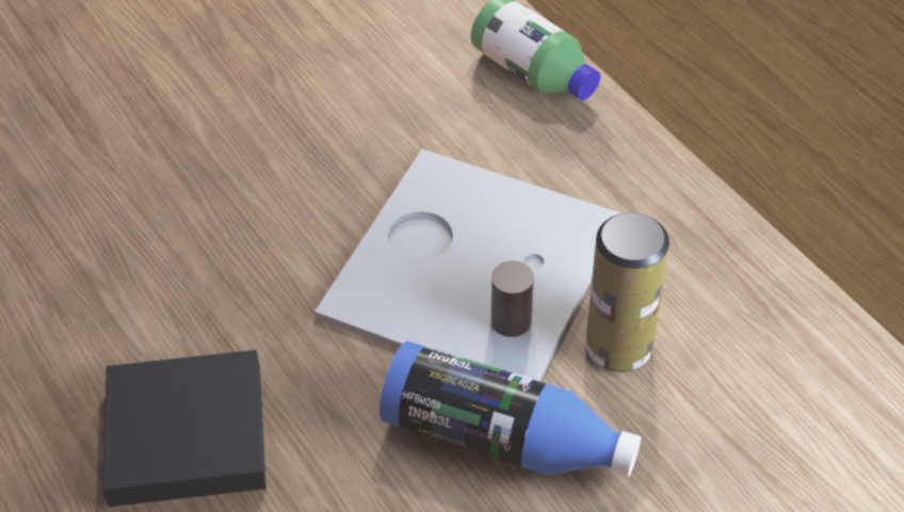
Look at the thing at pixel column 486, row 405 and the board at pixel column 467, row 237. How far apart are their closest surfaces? 0.7 in
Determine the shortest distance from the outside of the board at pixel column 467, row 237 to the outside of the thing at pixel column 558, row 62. 4.1 in
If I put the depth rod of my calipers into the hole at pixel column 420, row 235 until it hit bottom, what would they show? 0.2 in
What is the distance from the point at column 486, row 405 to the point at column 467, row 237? 8.4 in
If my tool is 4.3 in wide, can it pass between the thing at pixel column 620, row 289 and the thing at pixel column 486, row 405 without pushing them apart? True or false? false
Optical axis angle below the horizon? 49 degrees
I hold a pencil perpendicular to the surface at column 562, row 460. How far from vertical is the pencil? 78 degrees
